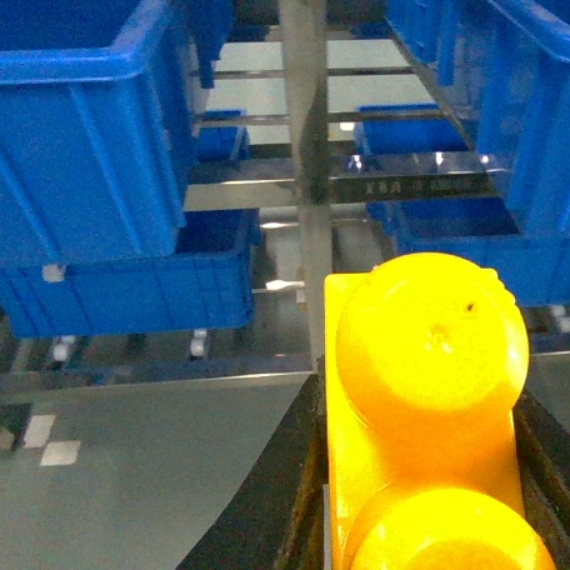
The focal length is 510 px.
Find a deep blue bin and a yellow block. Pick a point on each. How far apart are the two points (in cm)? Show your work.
Deep blue bin: at (191, 289), depth ≈ 85.5 cm
Yellow block: at (428, 348), depth ≈ 7.0 cm
Offset in the image plane ≈ 29.5 cm
Depth offset = 85.5 − 7.0 = 78.5 cm
Straight-line distance = √(offset in the image plane² + depth offset²) = √(29.5² + 78.5²) = 83.9 cm
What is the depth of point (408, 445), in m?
0.075
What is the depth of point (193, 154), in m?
0.539
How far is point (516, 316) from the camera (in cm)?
7.5
